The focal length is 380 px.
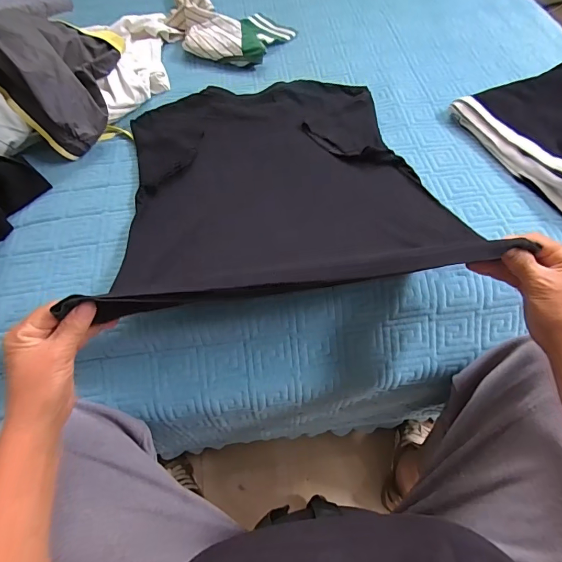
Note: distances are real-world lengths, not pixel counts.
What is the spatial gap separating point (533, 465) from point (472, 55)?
821mm

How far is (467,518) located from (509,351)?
21.2 centimetres

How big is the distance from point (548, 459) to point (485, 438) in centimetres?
6.3

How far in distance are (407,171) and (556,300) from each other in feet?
1.071

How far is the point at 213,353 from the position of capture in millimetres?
540

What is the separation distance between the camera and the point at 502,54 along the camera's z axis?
32.45 inches

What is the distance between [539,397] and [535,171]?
1.207ft

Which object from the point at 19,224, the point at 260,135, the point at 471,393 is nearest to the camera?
the point at 471,393

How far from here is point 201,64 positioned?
2.789 ft

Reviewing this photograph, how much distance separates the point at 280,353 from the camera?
543 mm

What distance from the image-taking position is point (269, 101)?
0.757 meters

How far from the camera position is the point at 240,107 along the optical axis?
2.487 ft

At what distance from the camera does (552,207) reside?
585mm

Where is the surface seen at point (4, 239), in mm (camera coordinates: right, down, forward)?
(-427, -64, 590)

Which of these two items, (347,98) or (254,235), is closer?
(254,235)

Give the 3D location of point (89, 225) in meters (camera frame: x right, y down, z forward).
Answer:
(-0.298, -0.087, 0.594)

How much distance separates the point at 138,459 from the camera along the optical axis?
18.53 inches

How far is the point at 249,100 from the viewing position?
767 millimetres

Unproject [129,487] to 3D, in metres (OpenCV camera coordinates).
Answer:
(-0.171, 0.233, 0.430)

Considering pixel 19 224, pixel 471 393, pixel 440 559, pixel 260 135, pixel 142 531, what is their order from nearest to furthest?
pixel 440 559 < pixel 142 531 < pixel 471 393 < pixel 19 224 < pixel 260 135

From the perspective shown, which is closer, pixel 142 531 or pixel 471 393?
pixel 142 531

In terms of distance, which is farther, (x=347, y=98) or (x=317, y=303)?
(x=347, y=98)

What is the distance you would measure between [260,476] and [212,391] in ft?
1.317
